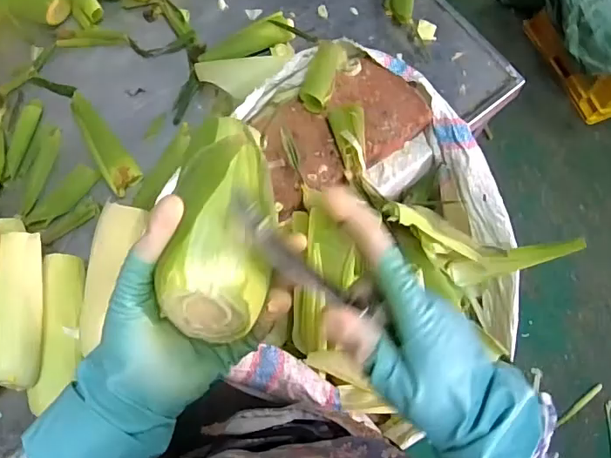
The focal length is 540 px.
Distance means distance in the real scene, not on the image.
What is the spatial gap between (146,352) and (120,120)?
45.6 centimetres

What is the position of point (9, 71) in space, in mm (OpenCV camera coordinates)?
(-415, -254, 686)

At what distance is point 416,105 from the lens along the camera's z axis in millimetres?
646

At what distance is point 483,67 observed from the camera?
72.5 centimetres

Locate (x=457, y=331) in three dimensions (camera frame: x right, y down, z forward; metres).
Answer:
(0.100, 0.061, 0.333)

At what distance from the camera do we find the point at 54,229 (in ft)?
2.010

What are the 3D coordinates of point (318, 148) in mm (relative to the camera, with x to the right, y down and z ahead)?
(18, -92, 614)

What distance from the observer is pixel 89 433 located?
0.305 m

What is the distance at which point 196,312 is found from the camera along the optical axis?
0.310m

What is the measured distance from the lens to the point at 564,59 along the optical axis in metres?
1.784

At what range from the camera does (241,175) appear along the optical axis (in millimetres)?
362

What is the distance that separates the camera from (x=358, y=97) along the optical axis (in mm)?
633

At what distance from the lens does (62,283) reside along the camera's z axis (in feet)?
1.796
